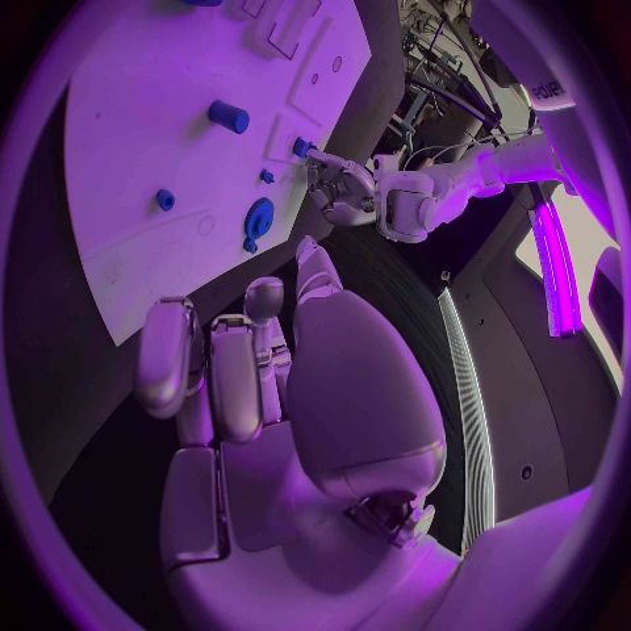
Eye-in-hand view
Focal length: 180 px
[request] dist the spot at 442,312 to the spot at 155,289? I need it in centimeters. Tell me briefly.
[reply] roughly 308.9 centimetres
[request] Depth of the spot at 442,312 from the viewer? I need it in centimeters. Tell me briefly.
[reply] 229.6 centimetres, roughly.
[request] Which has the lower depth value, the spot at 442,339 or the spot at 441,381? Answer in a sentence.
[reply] I'd say the spot at 441,381.
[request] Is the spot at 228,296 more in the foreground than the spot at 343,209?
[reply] No
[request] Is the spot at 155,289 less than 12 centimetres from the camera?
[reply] No
